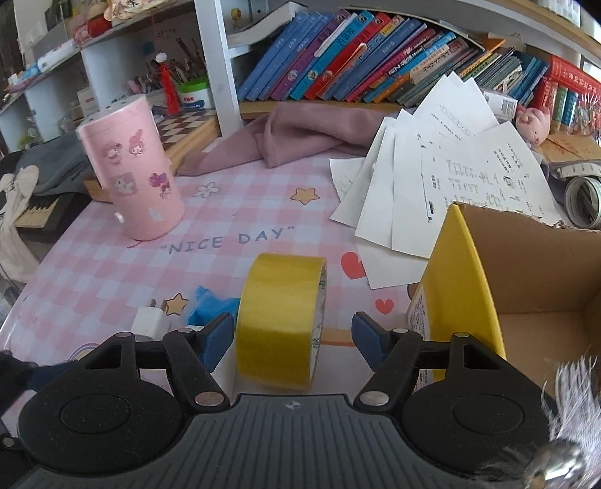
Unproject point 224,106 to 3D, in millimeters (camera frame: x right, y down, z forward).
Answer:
(-125, -269, 463)

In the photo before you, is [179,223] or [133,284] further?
[179,223]

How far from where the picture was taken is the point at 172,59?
60.9 cm

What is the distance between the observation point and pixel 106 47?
0.486 meters

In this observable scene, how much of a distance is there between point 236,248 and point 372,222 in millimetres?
147

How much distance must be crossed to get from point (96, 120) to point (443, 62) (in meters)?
0.553

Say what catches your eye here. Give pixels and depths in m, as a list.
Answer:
- yellow cardboard box (466, 278): 0.116 m
- pink cloth (301, 132): 0.414 m
- upright yellow tape roll (282, 320): 0.147 m

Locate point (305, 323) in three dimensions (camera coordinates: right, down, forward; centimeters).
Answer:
(0.8, 3.8, 14.5)

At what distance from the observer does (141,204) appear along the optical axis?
28.0 cm

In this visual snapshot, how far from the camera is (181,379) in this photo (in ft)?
0.203

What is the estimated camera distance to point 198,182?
1.306ft

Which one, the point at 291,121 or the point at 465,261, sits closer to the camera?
the point at 465,261

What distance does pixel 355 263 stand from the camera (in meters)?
0.268

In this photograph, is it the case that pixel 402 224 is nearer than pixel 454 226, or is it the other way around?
pixel 454 226

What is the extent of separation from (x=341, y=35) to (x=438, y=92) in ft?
0.668

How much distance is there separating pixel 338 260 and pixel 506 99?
454mm

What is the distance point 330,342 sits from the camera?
8.43 inches

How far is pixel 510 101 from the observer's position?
34.1cm
